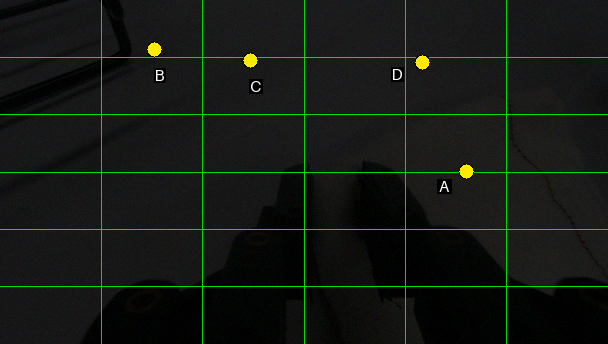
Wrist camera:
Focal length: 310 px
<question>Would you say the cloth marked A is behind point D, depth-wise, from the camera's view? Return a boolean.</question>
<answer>false</answer>
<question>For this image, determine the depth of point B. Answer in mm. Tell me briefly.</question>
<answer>Approximately 126 mm.</answer>
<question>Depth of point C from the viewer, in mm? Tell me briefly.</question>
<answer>Its depth is about 135 mm.</answer>
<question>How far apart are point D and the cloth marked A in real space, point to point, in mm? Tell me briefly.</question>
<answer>78 mm or so.</answer>
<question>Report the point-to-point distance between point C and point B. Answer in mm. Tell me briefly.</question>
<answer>Roughly 39 mm.</answer>
